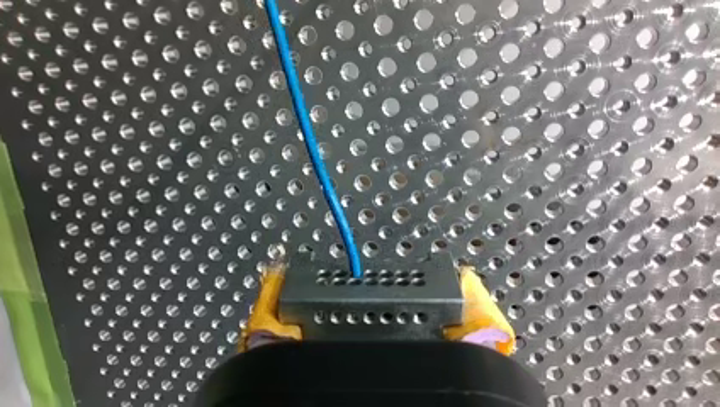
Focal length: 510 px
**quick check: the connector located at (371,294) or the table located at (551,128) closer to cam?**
the connector

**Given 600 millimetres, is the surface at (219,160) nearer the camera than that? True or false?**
true

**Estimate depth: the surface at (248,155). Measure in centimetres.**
29.4 centimetres

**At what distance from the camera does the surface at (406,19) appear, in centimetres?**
25.2 centimetres

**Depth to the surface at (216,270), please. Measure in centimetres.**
32.5 centimetres

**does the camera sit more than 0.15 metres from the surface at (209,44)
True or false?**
true

